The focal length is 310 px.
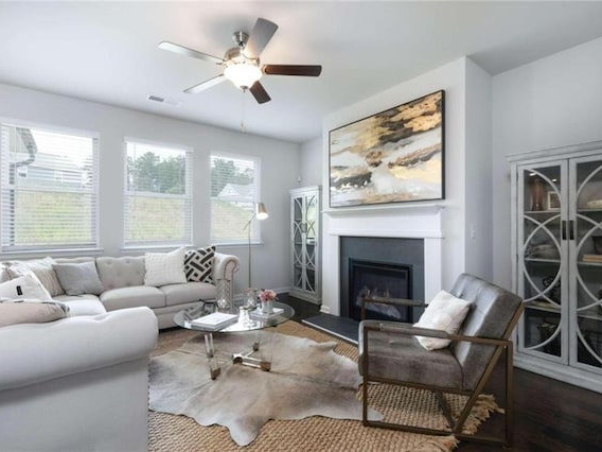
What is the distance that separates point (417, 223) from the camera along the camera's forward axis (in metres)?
3.24

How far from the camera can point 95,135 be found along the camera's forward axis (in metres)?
3.80

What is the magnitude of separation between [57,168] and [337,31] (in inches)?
139

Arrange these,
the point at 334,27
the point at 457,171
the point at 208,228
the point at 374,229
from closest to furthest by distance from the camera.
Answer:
the point at 334,27 < the point at 457,171 < the point at 374,229 < the point at 208,228

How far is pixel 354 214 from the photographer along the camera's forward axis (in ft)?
12.9

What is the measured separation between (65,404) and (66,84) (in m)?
3.44

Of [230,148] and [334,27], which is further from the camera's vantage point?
[230,148]

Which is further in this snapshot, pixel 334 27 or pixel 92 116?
pixel 92 116

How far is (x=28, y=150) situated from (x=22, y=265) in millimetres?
1500

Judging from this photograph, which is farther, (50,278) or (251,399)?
(50,278)

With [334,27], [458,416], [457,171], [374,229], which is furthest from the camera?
[374,229]

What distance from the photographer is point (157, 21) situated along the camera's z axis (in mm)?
2265

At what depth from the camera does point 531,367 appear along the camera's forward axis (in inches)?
105

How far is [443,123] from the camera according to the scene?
9.82 ft

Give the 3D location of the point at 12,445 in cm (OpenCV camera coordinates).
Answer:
(-110, 84, 113)

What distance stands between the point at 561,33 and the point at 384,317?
10.1 ft

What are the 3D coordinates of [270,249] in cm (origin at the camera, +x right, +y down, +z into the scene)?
(-54, 42, 543)

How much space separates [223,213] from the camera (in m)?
4.94

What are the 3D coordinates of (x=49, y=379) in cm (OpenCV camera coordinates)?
(-99, 60, 117)

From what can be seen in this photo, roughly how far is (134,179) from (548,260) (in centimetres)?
470

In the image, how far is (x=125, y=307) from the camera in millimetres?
3128

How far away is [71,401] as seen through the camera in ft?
4.06

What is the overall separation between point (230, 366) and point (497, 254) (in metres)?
2.82
